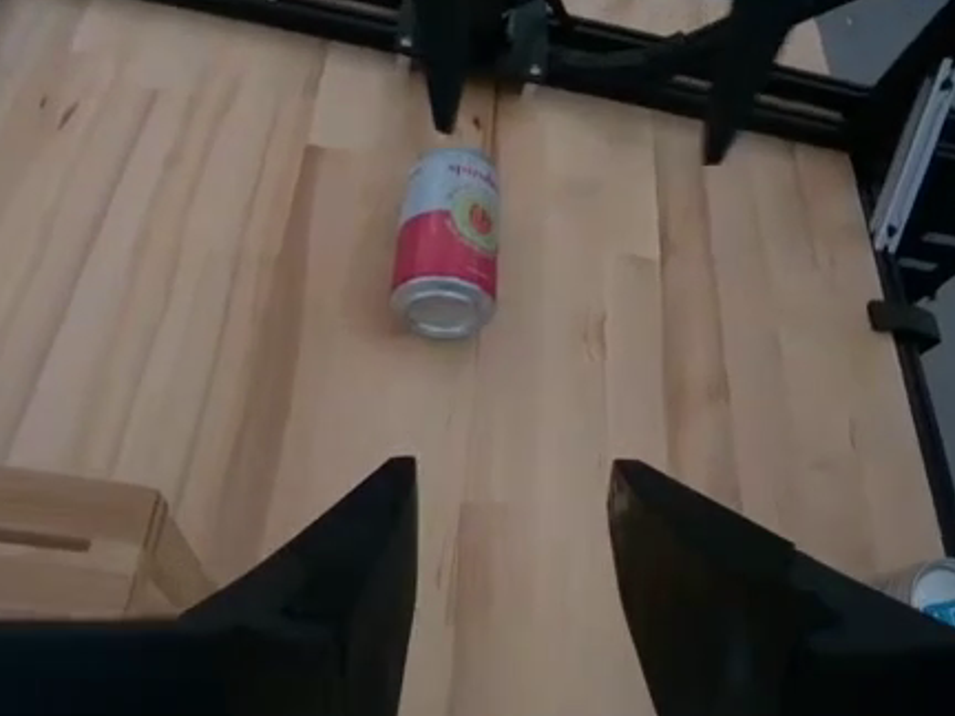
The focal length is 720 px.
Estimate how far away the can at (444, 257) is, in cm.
48.3
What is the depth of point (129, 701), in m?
0.036
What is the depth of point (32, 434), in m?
0.393
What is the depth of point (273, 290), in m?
0.467
